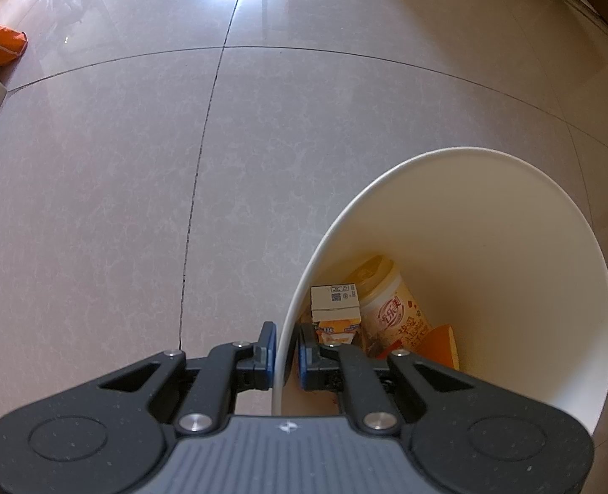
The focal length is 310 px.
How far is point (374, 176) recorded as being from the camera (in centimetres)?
37.7

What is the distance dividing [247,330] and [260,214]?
13.0 cm

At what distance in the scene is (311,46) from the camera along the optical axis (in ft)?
1.34

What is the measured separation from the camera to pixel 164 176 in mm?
350

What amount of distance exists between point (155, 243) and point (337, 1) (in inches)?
20.41

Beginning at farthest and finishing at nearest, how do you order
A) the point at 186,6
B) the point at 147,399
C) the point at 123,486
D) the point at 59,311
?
the point at 186,6, the point at 59,311, the point at 147,399, the point at 123,486

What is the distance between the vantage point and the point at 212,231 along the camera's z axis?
344 millimetres

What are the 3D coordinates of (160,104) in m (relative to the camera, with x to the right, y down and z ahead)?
(-0.197, -0.200, 0.367)

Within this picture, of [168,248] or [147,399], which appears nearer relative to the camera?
[147,399]

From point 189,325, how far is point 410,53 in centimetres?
52.2

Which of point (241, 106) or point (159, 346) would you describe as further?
point (241, 106)

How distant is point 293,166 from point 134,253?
217 mm

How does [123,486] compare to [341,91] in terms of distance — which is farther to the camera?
[341,91]

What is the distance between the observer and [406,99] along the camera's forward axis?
1.326ft

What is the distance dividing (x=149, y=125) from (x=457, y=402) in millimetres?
436

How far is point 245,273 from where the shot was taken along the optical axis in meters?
0.34

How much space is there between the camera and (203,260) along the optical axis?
33.8 centimetres

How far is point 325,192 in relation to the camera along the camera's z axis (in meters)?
0.36

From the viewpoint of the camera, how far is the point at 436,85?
0.42 meters

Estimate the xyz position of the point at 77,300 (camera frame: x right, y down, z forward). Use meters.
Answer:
(-0.288, 0.066, 0.316)

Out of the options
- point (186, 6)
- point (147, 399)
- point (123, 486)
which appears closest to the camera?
point (123, 486)

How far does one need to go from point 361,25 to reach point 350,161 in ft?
0.93

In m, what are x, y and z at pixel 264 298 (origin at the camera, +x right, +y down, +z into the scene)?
(-0.042, 0.056, 0.335)
